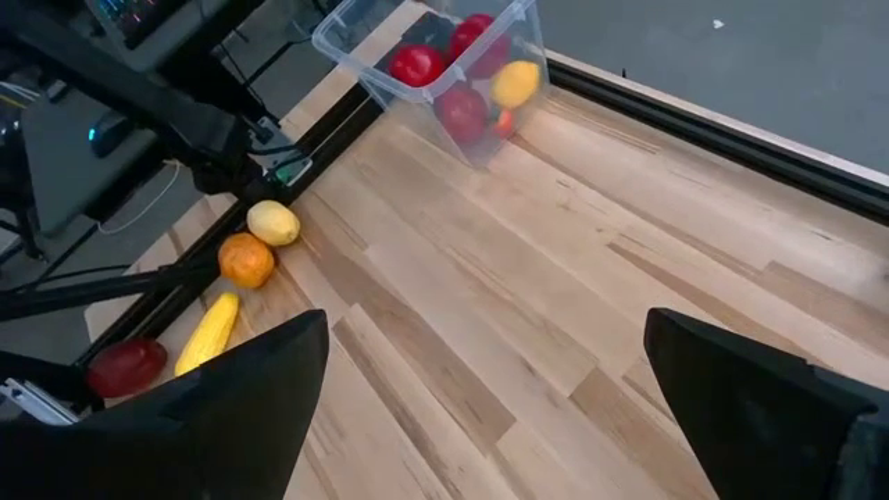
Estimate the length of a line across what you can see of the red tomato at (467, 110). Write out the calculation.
Real size: about 5.2 cm
Endpoints: (444, 127), (484, 99)
Size in pixels = sqrt((484 - 444)^2 + (127 - 99)^2) = 49 px
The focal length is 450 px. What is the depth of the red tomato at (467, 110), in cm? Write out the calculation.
Distance = focal length * real size / size in pixels = 450 * 5.2 / 49 = 47.8 cm
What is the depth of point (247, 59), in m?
2.74
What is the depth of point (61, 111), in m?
1.02
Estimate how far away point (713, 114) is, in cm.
45.5
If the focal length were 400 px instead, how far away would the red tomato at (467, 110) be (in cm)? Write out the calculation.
Distance = focal length * real size / size in pixels = 400 * 5.2 / 49 = 42.4 cm
